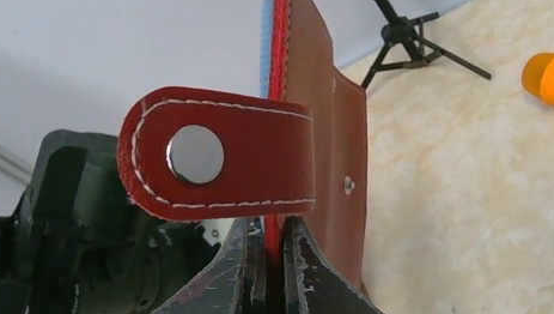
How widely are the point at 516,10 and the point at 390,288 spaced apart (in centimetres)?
35.8

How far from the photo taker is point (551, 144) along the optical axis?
0.470 metres

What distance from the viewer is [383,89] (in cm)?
67.1

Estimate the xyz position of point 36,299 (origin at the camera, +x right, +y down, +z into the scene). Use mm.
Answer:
(-133, 78, 287)

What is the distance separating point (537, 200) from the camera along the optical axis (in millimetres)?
447

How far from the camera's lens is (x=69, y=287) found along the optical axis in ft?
0.939

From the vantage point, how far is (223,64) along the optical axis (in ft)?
2.614

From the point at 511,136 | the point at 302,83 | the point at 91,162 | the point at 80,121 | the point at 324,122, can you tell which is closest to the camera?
the point at 302,83

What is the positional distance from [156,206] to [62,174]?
21.2 cm

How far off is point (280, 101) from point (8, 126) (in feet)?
3.151

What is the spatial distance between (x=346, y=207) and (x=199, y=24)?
2.006 feet

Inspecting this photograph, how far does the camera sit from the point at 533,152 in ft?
1.565

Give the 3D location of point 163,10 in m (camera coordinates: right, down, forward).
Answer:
(-0.161, -0.207, 0.734)

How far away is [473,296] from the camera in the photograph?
43.6 centimetres

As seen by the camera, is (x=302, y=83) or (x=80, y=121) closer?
(x=302, y=83)

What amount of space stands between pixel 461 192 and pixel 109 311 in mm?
347

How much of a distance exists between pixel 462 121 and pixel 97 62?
561mm

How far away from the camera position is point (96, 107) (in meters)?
0.891

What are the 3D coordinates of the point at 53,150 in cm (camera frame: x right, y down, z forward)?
(-12.3, -0.4, 28.6)

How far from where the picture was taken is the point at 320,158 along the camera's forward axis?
157 mm

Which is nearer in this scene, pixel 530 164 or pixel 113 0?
pixel 530 164

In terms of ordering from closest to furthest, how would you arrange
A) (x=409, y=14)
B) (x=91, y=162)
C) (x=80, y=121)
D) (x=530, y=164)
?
(x=91, y=162), (x=530, y=164), (x=409, y=14), (x=80, y=121)

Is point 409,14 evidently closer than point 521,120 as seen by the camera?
No
